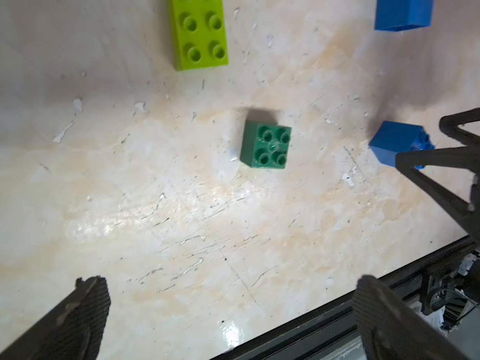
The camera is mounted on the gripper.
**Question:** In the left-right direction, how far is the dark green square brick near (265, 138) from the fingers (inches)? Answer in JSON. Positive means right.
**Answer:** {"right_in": 1.1}

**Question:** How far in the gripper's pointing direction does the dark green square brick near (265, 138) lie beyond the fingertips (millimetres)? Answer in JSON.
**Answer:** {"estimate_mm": 114}

